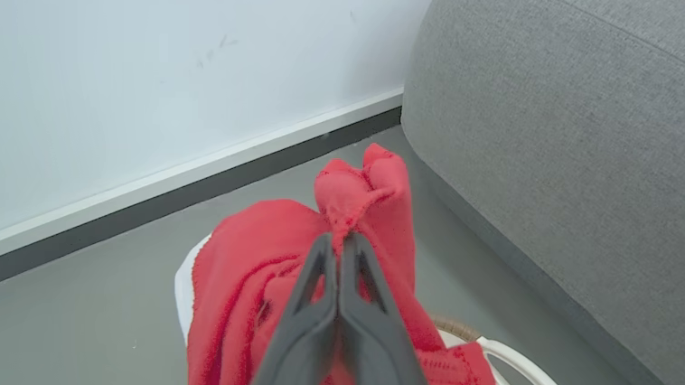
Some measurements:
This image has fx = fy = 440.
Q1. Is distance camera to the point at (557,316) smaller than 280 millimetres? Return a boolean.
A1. false

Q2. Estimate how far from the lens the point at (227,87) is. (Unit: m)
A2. 0.515 metres

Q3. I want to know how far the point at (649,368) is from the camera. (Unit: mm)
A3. 353 millimetres

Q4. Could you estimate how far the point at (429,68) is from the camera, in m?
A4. 0.459 metres

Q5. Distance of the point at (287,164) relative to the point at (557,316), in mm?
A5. 402 millimetres

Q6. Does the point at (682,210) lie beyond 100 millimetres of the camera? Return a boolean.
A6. true

